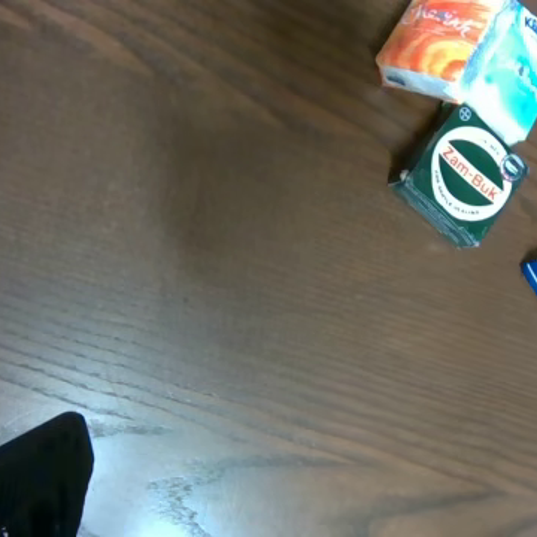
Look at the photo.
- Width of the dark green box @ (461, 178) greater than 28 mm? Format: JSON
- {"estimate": true}
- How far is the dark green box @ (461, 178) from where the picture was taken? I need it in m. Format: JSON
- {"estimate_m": 0.285}
